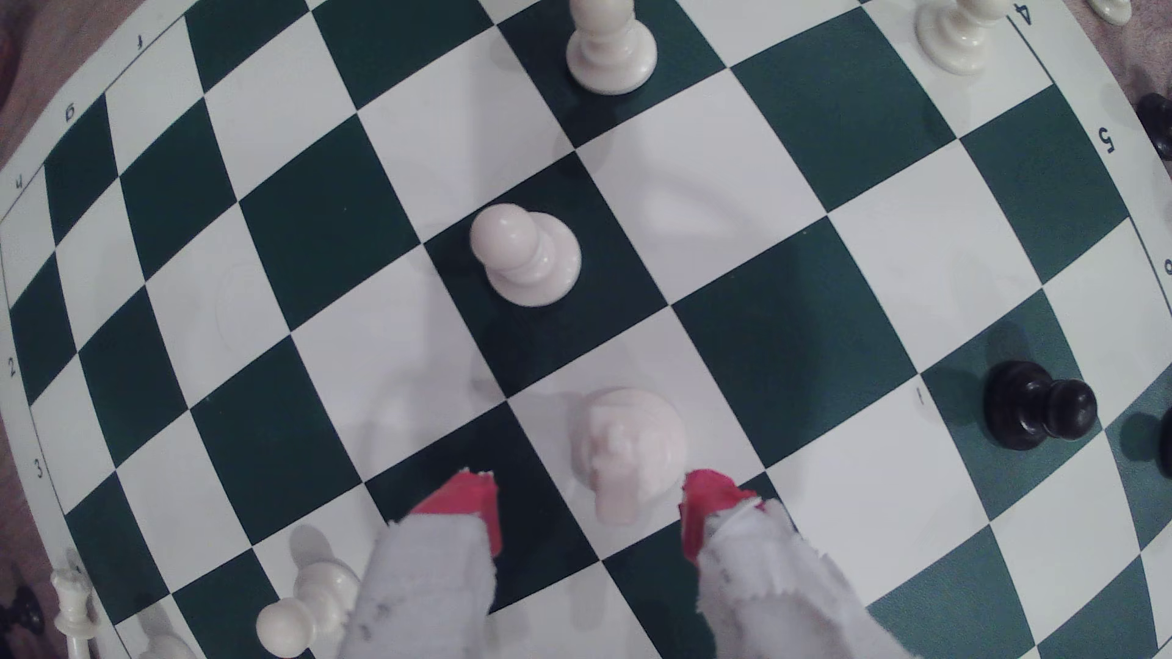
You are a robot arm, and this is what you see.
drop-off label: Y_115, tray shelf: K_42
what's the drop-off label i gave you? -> it's Y_115
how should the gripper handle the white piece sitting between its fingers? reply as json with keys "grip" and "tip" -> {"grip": "gentle pinch from both sides", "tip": "lift it straight up so it doesn't knock over other pieces"}
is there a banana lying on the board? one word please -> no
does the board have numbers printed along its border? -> yes, there are numbers printed along the edge of the board.
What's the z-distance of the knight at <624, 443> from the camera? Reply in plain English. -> About 13.1 cm from the camera.
